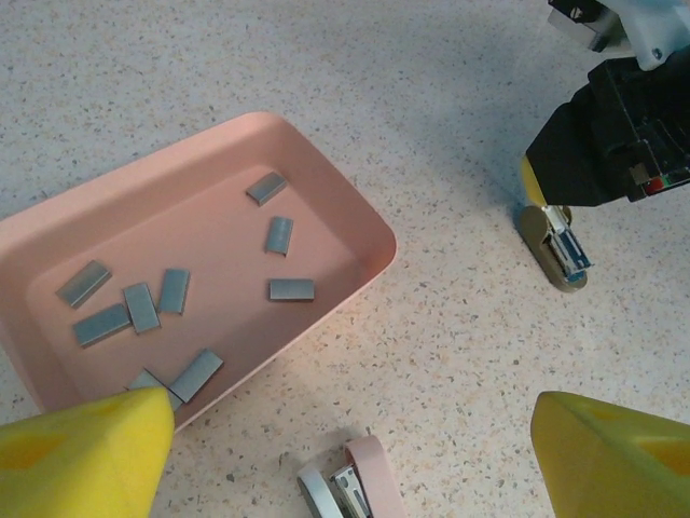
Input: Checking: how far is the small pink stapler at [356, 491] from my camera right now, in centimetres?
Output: 19.0 centimetres
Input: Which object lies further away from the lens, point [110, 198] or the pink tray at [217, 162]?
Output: the pink tray at [217, 162]
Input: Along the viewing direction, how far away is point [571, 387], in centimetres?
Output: 25.9 centimetres
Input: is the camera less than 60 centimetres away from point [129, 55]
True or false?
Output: true
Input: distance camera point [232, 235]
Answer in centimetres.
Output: 26.0 centimetres
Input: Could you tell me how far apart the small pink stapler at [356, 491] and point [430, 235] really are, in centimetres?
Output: 16.9 centimetres
